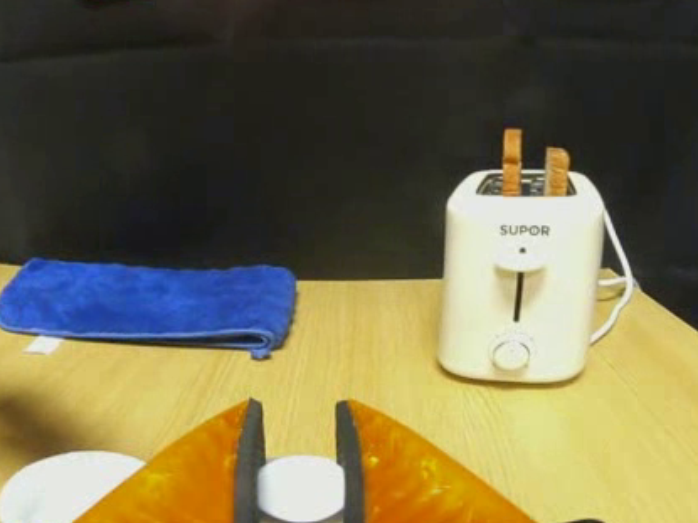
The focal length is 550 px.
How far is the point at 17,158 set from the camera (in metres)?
0.600

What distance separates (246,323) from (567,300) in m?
0.293

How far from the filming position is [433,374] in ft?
1.451

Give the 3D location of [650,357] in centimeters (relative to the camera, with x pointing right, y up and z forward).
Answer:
(26.5, -10.7, 41.5)

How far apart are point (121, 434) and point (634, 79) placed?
1.992ft

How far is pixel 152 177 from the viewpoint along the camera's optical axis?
1.959 feet

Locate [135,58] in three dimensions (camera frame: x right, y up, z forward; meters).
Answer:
(-0.242, 0.257, 0.530)

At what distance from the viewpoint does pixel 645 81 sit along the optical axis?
483 mm

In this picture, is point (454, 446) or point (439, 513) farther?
point (454, 446)

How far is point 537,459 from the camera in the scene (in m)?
0.316

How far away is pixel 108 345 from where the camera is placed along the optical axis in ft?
1.611

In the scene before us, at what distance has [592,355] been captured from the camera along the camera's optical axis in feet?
1.435

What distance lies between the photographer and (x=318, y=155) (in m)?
0.569

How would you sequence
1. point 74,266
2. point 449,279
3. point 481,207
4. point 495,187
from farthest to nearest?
point 74,266, point 495,187, point 449,279, point 481,207

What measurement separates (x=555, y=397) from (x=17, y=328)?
20.54 inches

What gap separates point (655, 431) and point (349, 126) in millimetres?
441

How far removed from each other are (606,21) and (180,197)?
1.745ft

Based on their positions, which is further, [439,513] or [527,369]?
[527,369]

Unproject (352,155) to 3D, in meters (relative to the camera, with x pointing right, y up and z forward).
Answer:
(0.004, 0.129, 0.566)

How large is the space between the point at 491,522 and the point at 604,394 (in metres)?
0.343

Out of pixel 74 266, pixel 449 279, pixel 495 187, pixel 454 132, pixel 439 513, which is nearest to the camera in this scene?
pixel 439 513

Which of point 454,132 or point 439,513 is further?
point 454,132

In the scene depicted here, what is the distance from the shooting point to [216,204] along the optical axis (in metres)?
0.606
